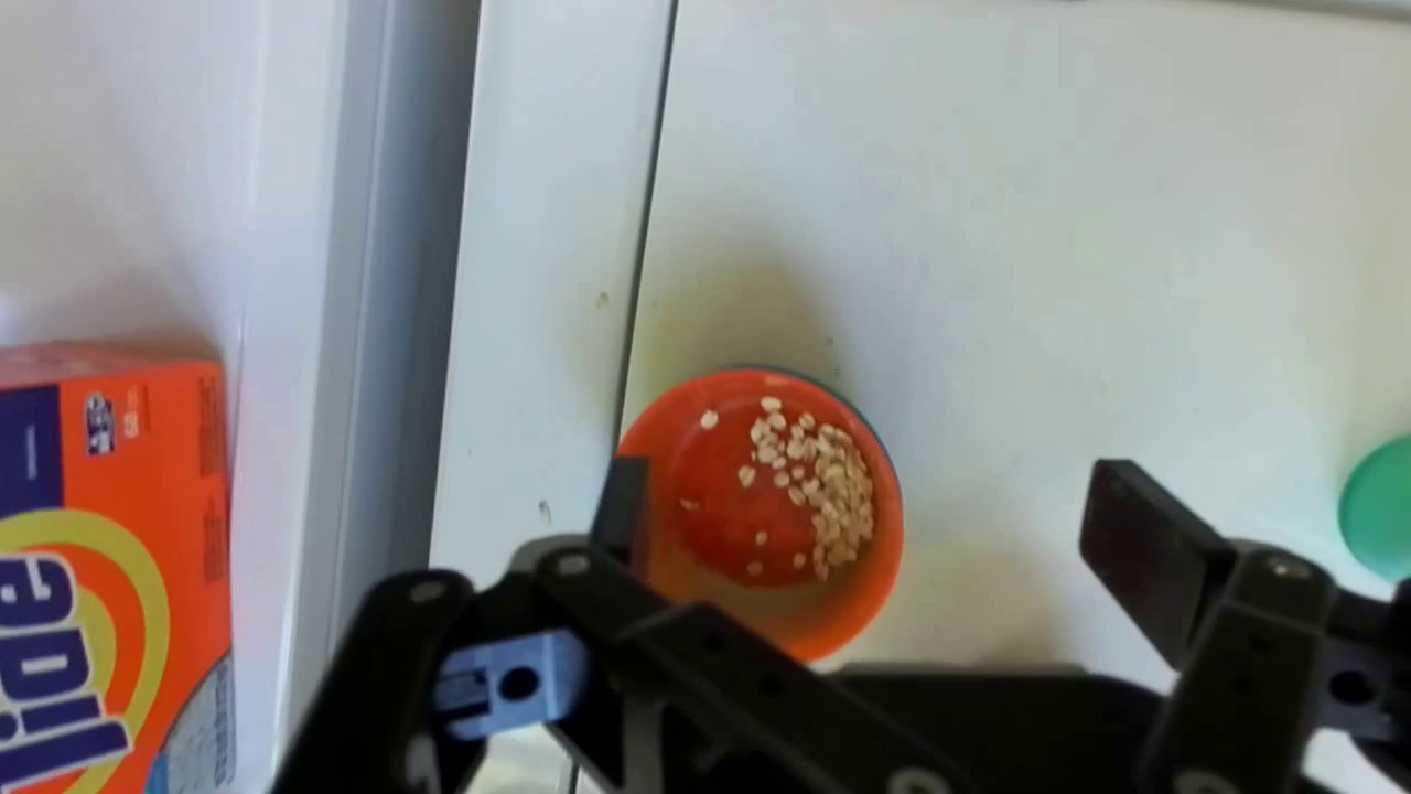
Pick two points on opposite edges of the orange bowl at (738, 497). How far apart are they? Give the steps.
Physical size ~ 12.0 cm
Edges: (628, 432), (899, 568)
Apparent size = sqrt((899 - 628)**2 + (568 - 432)**2) = 303 px
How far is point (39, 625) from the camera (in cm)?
31.2
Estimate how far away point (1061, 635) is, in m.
0.370
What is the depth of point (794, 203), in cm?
36.1
